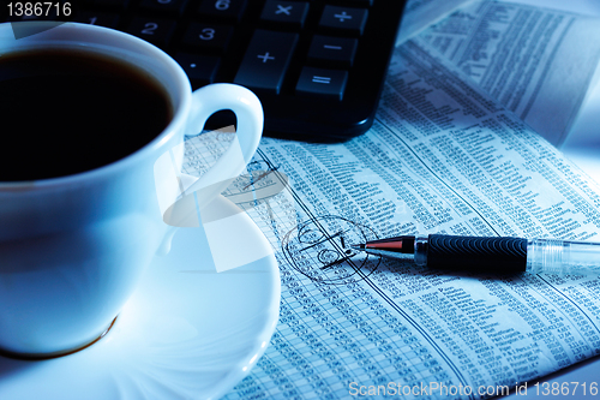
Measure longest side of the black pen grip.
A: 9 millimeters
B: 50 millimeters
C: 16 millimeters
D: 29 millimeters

D

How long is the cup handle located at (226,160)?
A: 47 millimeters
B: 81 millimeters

A

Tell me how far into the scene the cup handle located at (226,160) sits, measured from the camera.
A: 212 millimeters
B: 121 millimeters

A

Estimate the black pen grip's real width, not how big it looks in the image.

10 millimeters.

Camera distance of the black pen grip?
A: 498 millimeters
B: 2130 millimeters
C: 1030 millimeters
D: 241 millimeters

D

